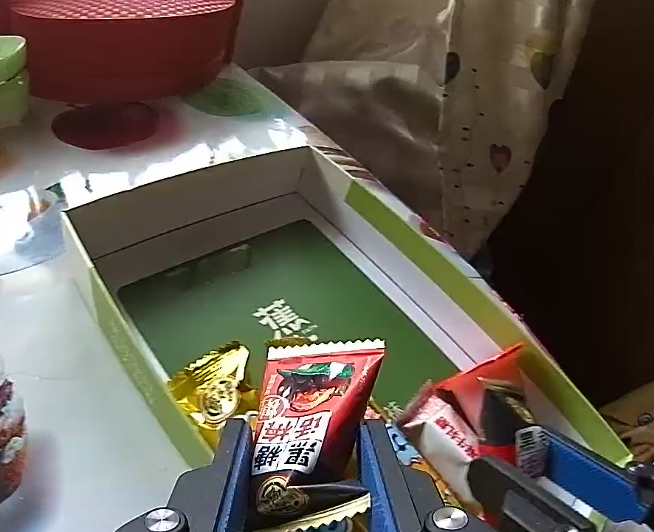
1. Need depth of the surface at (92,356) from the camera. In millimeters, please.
I'd estimate 169 millimeters.
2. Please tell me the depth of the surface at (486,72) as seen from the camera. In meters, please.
It's 0.547 meters away.
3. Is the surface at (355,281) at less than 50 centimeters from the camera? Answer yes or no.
yes
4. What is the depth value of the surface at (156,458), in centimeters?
The surface at (156,458) sits about 14.8 centimeters away.
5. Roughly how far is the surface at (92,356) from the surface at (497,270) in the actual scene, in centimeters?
roughly 83.3 centimeters
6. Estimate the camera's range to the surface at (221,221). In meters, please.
Roughly 0.243 meters from the viewpoint.
